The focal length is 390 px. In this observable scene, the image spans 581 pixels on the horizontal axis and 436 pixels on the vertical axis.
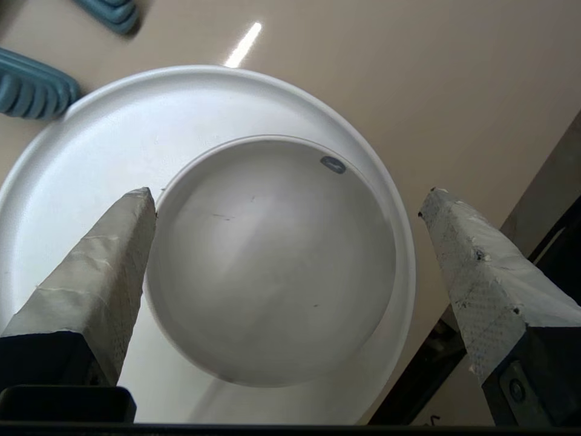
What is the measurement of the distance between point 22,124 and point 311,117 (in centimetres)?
16.2

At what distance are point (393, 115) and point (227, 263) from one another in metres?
0.136

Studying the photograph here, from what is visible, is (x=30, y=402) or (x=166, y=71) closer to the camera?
(x=30, y=402)

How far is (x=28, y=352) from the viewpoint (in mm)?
67

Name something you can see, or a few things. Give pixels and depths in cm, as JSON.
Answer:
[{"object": "white bowl", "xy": [267, 260], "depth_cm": 21.4}]

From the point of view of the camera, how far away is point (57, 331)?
72mm

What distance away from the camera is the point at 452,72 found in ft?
0.840

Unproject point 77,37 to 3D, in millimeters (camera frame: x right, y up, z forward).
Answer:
(-119, 101, 211)

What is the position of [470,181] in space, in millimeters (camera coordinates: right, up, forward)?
(114, 23, 261)

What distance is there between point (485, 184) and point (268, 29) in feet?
0.549

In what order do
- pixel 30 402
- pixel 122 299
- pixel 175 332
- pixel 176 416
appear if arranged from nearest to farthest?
pixel 30 402 < pixel 122 299 < pixel 175 332 < pixel 176 416

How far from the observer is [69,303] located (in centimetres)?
7.8

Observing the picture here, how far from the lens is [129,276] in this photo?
9.7cm

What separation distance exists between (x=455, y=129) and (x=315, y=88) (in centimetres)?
9.3

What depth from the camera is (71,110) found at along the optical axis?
0.648 feet

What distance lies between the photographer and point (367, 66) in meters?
0.245

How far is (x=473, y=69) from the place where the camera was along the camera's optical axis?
10.18 inches

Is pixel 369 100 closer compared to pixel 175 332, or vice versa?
pixel 175 332
